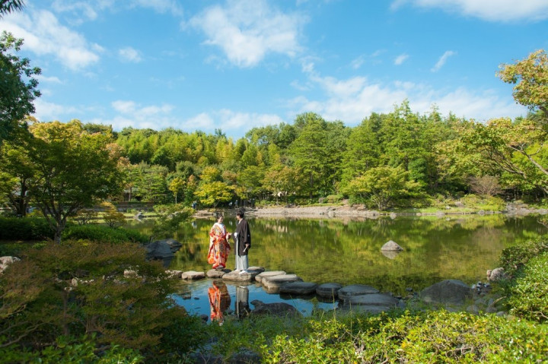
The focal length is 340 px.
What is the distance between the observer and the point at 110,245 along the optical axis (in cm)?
286

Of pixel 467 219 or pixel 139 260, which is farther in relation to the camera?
pixel 467 219

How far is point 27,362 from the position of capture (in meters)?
2.04

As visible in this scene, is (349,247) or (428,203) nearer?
(349,247)

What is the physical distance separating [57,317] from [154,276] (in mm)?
861

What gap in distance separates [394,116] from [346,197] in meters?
9.76

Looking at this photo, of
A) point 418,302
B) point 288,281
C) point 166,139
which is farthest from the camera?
point 166,139

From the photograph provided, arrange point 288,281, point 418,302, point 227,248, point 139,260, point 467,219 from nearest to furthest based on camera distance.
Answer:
point 139,260
point 418,302
point 288,281
point 227,248
point 467,219

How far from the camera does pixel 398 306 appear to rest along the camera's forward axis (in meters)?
4.84

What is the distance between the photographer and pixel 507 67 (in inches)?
295

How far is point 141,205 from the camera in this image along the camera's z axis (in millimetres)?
31969

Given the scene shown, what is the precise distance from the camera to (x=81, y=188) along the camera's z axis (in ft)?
28.1

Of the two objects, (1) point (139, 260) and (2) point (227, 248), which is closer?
(1) point (139, 260)

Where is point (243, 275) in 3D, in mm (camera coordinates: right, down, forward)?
(-651, 2027, 7336)

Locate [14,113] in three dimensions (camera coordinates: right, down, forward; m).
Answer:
(-5.06, -1.34, 6.62)

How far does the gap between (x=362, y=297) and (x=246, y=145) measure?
155 feet

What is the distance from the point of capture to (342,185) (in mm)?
34062

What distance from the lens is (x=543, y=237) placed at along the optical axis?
7.11 m

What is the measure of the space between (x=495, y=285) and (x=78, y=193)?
30.5ft

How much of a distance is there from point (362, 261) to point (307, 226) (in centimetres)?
1108

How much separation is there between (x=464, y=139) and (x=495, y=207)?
24.9 meters

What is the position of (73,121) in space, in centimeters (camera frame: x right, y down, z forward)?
(-1212, -363, 2047)

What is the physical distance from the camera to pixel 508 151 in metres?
7.30
